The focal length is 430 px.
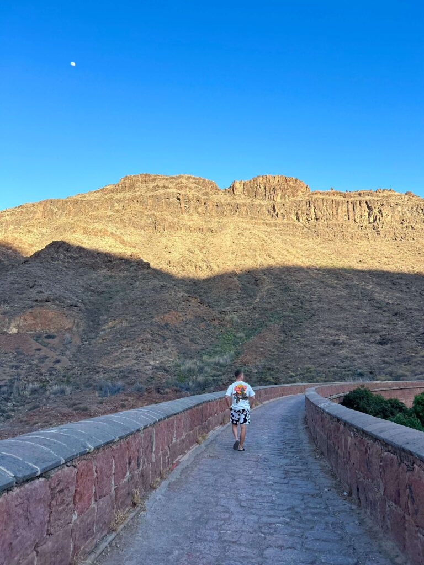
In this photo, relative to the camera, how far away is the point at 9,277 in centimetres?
4625

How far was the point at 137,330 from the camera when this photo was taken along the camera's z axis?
36531mm

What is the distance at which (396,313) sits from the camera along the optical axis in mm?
44594

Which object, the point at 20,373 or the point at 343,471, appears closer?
the point at 343,471

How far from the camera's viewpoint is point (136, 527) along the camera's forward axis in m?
4.26

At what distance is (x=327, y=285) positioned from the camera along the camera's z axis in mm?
52656

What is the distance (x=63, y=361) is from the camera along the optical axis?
3150 centimetres

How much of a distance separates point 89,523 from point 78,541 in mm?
214

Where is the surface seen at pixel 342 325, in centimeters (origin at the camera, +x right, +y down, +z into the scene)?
(1260, 420, 4184)

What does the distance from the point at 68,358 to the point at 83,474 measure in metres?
30.9

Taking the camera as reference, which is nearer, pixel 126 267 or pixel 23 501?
pixel 23 501

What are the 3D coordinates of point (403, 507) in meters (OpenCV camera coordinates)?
(1.56, 1.82, 3.50)

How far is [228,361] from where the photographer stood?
3581cm

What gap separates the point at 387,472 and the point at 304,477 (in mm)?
2941

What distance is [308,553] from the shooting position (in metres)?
3.74

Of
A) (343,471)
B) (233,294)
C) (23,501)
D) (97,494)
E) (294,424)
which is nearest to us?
(23,501)

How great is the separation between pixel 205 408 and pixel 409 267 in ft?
190

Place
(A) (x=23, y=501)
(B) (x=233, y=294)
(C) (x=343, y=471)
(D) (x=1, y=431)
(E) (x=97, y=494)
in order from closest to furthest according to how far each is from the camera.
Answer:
(A) (x=23, y=501)
(E) (x=97, y=494)
(C) (x=343, y=471)
(D) (x=1, y=431)
(B) (x=233, y=294)

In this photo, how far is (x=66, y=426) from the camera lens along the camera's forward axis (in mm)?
4074

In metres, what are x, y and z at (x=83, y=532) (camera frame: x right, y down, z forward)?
(-1.05, 2.03, 3.52)

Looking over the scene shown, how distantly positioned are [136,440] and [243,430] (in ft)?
13.2

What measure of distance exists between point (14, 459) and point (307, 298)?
4825 centimetres

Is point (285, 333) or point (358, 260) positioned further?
point (358, 260)
